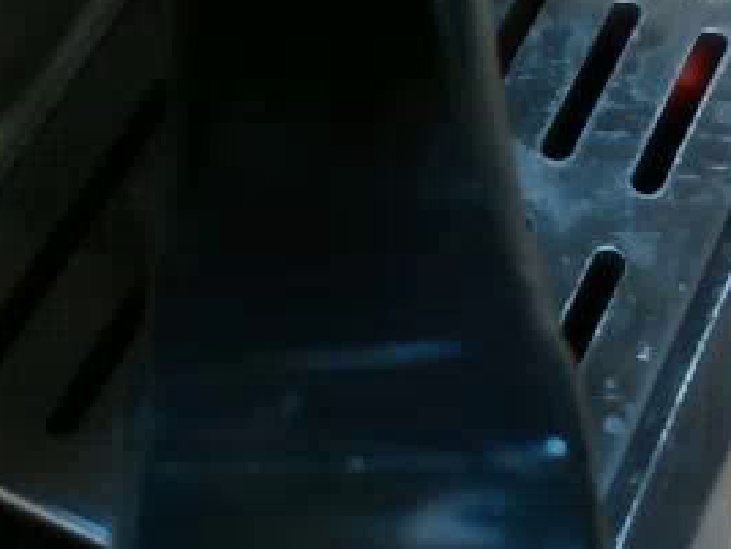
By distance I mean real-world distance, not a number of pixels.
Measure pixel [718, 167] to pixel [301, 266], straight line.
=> approx 19.5 cm
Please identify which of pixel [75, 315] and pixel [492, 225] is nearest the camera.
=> Pixel [492, 225] is nearer the lens.
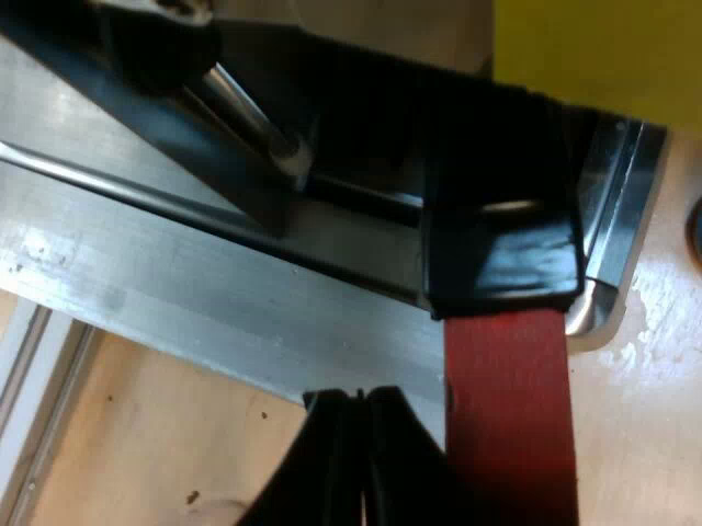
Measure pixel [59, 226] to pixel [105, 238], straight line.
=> approx 2.2 cm
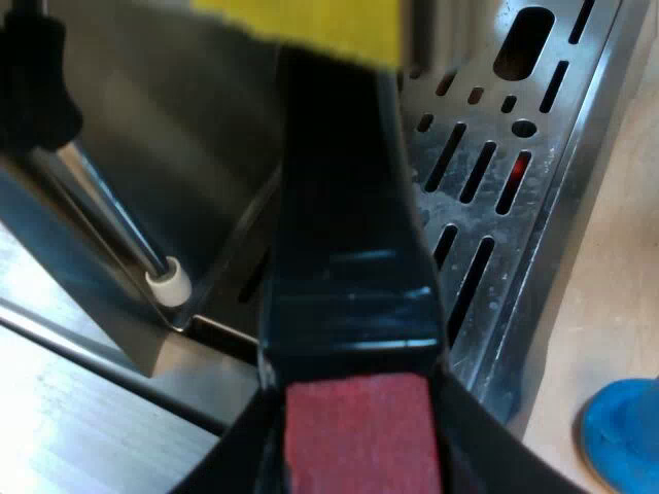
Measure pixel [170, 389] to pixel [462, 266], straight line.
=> approx 12.2 cm
